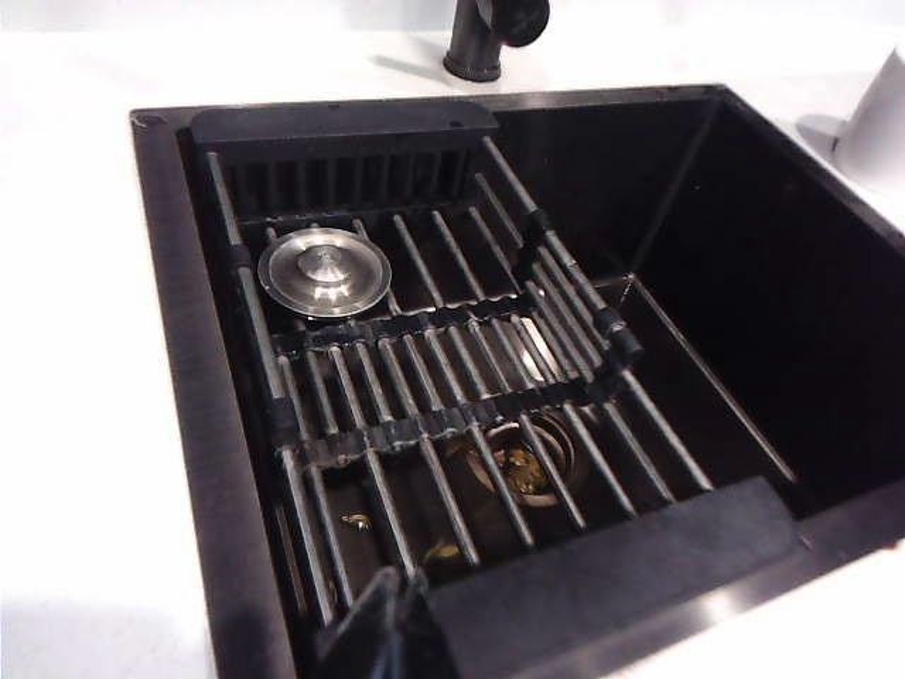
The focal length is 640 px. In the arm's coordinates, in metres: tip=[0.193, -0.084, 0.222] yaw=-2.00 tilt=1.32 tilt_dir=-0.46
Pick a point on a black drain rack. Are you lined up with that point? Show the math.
Black drain rack: pixel (400, 381)
Where the gripper would land, going straight down: below the picture
Offset right in the picture ≈ -0.009 m
Offset up in the picture ≈ 0.225 m
Picture right, in the arm's axes = (cos(yaw), sin(yaw)) = (cos(-2.00), sin(-2.00)) = (-0.416, -0.909)
Picture up, in the arm's axes = (-sin(yaw), cos(yaw)) = (0.909, -0.416)
Move = offset right · picture right + offset up · picture up = -0.009 · (-0.416, -0.909) + 0.225 · (0.909, -0.416) = (0.208, -0.085) m
New position = tip + move = (0.193, -0.084) + (0.208, -0.085) = (0.401, -0.169) m
Length of the move = √(0.208² + (-0.085)²) = 0.225 m
Lined up (within 0.02 m)? 0.225 ≥ 0.02, so no
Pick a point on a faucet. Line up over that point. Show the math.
Faucet: pixel (488, 24)
Where the gripper would land, going straight down: below the picture
Offset right in the picture ≈ 0.028 m
Offset up in the picture ≈ 0.439 m
Picture right, in the arm's axes = (cos(yaw), sin(yaw)) = (cos(-2.00), sin(-2.00)) = (-0.416, -0.909)
Picture up, in the arm's axes = (-sin(yaw), cos(yaw)) = (0.909, -0.416)
Move = offset right · picture right + offset up · picture up = 0.028 · (-0.416, -0.909) + 0.439 · (0.909, -0.416) = (0.387, -0.208) m
New position = tip + move = (0.193, -0.084) + (0.387, -0.208) = (0.580, -0.292) m
Length of the move = √(0.387² + (-0.208)²) = 0.439 m
Lined up to begin with (within 0.02 m)? 0.439 ≥ 0.02, so no
